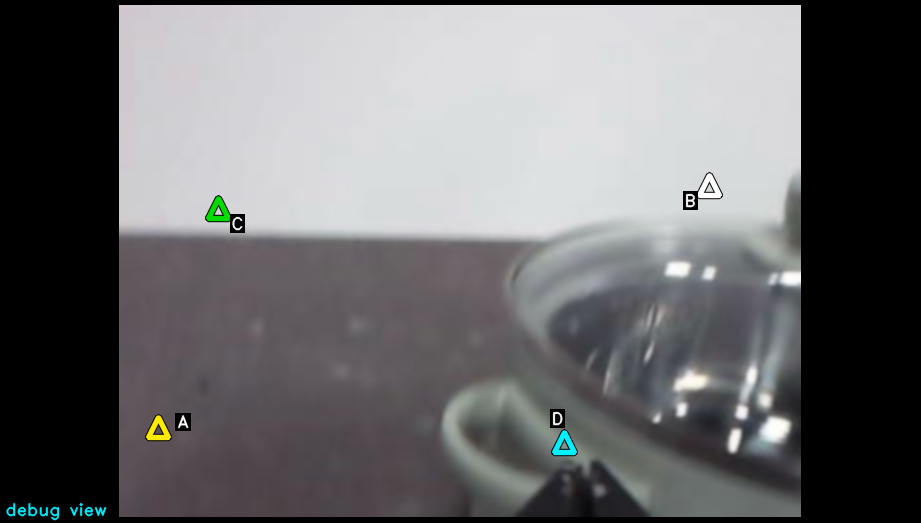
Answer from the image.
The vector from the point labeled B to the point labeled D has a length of 26.4 inches.
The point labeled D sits 9.9 inches from the camera.
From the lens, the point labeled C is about 30.7 inches away.
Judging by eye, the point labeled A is 18.8 inches from the camera.
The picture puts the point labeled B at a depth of 34.3 inches.
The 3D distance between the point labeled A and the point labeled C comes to 13.0 inches.
